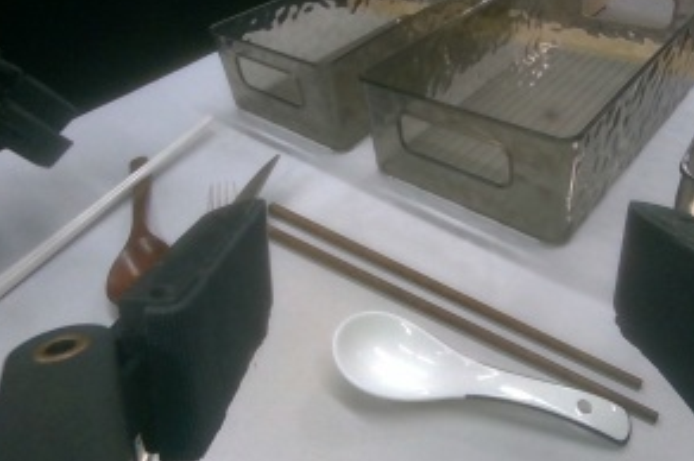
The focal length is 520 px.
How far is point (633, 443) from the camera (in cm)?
21.6
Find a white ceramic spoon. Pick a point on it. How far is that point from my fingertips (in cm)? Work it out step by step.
Where the fingertips would meet: pixel (436, 235), depth ≈ 11.2 cm
White ceramic spoon: pixel (417, 367), depth ≈ 24.9 cm
Ahead = object depth - fingertip depth = 24.9 - 11.2 = 13.7 cm
Right of the fingertips ≈ 0.2 cm
Down from the fingertips ≈ 7.4 cm
Distance = √(ahead² + right² + down²) = √(13.7² + 0.2² + 7.4²) = 15.6 cm
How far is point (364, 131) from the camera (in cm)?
41.6
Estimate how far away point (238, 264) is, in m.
0.084
